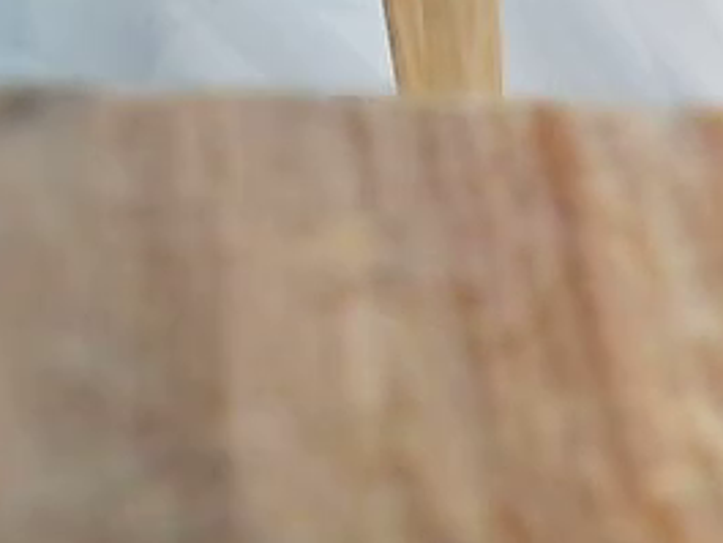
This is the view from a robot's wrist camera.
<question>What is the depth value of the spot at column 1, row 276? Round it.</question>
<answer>0.07 meters.</answer>
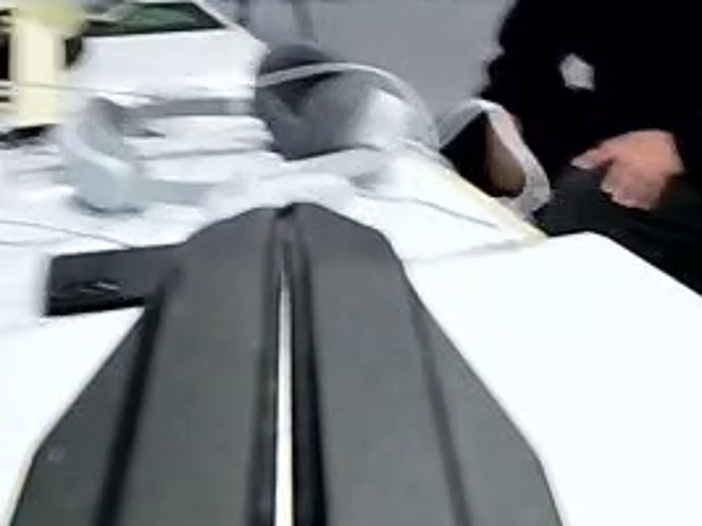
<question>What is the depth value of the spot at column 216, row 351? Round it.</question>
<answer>0.07 meters.</answer>
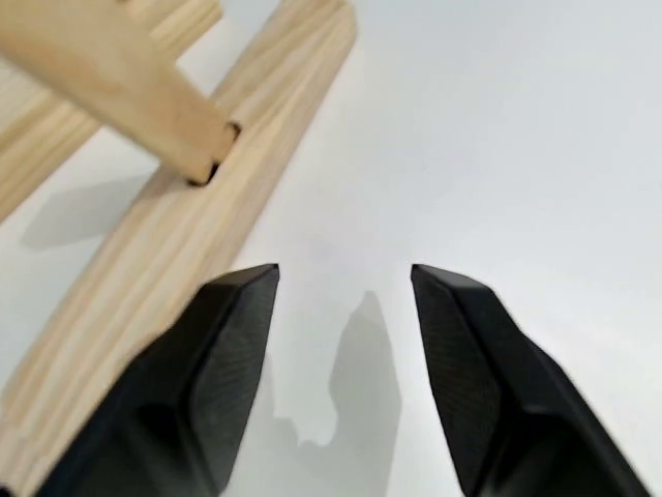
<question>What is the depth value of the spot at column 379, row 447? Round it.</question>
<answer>0.10 meters.</answer>
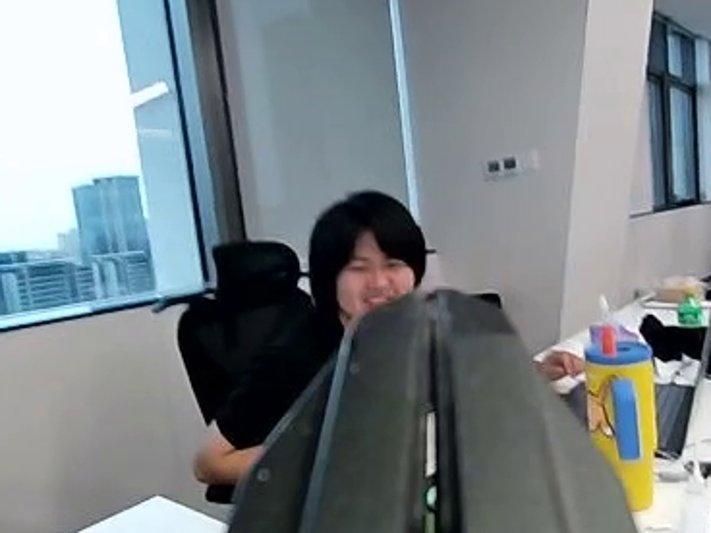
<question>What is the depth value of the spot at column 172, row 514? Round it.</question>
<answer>0.87 meters.</answer>
